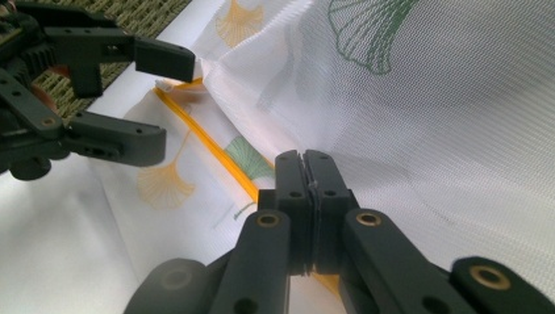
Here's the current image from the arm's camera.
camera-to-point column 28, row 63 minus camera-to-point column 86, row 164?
-98 millimeters
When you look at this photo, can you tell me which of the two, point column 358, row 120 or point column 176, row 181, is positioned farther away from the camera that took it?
point column 176, row 181
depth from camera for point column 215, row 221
167 millimeters
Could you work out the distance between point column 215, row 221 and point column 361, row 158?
90 millimeters
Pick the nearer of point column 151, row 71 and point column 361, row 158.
point column 361, row 158
